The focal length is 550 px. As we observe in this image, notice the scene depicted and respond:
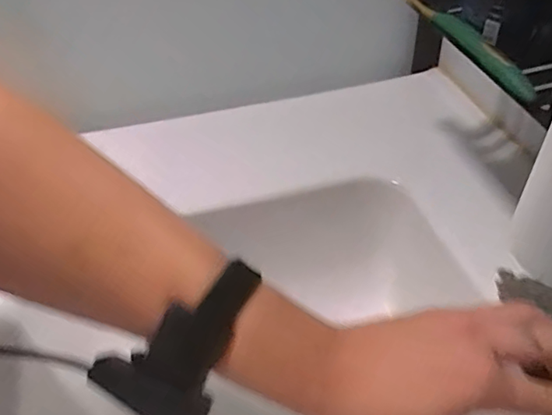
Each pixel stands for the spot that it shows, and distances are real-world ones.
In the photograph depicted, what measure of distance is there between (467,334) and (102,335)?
248 millimetres

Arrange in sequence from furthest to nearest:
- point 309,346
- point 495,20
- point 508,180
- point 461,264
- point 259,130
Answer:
point 259,130
point 508,180
point 461,264
point 495,20
point 309,346

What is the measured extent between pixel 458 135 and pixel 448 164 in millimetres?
51

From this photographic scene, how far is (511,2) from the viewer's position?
0.35 meters

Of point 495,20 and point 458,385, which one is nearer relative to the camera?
point 458,385

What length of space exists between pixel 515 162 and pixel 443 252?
12.0 centimetres

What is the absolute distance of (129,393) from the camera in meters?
0.31

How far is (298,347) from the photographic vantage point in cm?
30.0

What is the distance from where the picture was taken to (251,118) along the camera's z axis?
0.55 m

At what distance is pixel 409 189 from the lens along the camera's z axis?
1.567 feet

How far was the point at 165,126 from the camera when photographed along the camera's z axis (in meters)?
0.54

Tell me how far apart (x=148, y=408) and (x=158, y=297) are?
0.07 meters

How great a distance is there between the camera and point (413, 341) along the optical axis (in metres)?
0.30

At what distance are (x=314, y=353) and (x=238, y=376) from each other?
44 millimetres

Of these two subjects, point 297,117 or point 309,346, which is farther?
point 297,117

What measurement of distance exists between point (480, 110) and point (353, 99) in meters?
0.13

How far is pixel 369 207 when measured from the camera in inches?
18.89

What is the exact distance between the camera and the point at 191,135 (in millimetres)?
546

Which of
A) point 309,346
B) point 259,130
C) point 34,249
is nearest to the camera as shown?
point 34,249

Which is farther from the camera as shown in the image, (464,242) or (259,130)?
(259,130)

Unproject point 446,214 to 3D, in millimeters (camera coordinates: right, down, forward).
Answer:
(141, 6, 446)

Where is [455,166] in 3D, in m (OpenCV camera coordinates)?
(0.164, -0.037, 0.497)

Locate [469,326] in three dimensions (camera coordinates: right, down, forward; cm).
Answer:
(11.2, 6.8, 30.5)
